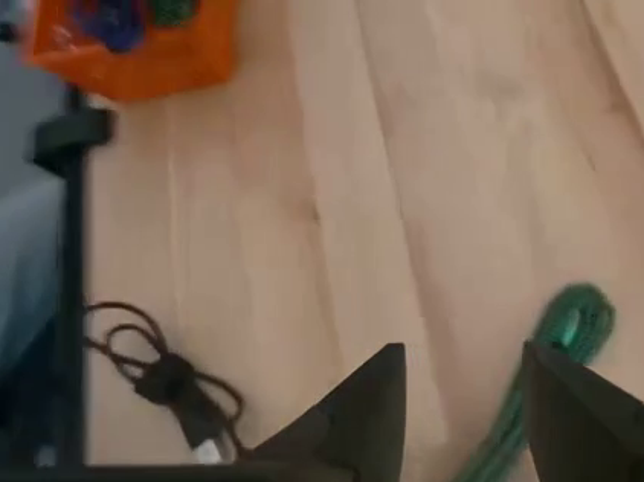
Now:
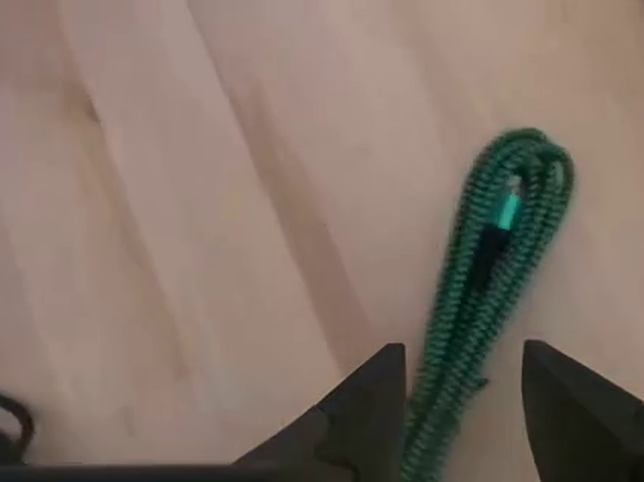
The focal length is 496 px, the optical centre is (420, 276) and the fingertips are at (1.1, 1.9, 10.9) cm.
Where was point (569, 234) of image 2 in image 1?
[606, 357]
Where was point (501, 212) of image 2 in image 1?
[564, 332]
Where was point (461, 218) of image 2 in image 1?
[539, 336]
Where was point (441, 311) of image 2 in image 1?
[514, 397]
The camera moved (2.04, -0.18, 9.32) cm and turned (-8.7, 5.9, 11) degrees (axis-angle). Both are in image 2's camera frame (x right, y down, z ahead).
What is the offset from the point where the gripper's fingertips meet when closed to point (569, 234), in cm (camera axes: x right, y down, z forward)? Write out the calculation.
In image 1: (606, 357)
Lens distortion: small
Without the rotation = (606, 357) rotated by (8.7, -5.9, -11) degrees = (553, 249)
Disparity in x = 553 - 569 = -16 px
Pixels from centre = 553 - 420 = 133 px
Depth = (focal length * move right - pixels from centre * move ahead) / disparity = (496 * 2.04 - 133 * 9.32) / (-16) = (1011.84 - 1239.56) / (-16) = -227.72 / (-16) = 14.2 cm
Right of the camera = (x - centre x) * depth / focal length = (569 - 420) * 14.2 / 496 = 4.3 cm
Down from the camera = (y - centre y) * depth / focal length = (234 - 276) * 14.2 / 496 = -1.2 cm
From the fingertips = (right, down, depth) - fingertips = (4.3, -1.2, 14.2) - (1.1, 1.9, 10.9) = (3.2, -3.1, 3.3) cm
Between the fingers? no
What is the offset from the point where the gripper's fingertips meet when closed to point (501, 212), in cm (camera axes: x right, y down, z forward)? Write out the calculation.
In image 1: (564, 332)
Lens distortion: small
Without the rotation = (564, 332) rotated by (8.7, -5.9, -11) degrees = (511, 233)
Disparity in y = 233 - 212 = 21 px
Pixels from centre = 233 - 276 = -43 px
Depth = (focal length * move down - pixels from centre * move ahead) / disparity = (496 * (-0.18) - (-43) * 9.32) / 21 = (-89.28 - (-400.76)) / 21 = 311.48 / 21 = 14.8 cm
Right of the camera = (x - centre x) * depth / focal length = (501 - 420) * 14.8 / 496 = 2.4 cm
Down from the camera = (y - centre y) * depth / focal length = (212 - 276) * 14.8 / 496 = -1.9 cm
From the fingertips = (right, down, depth) - fingertips = (2.4, -1.9, 14.8) - (1.1, 1.9, 10.9) = (1.3, -3.8, 3.9) cm
Between the fingers? no
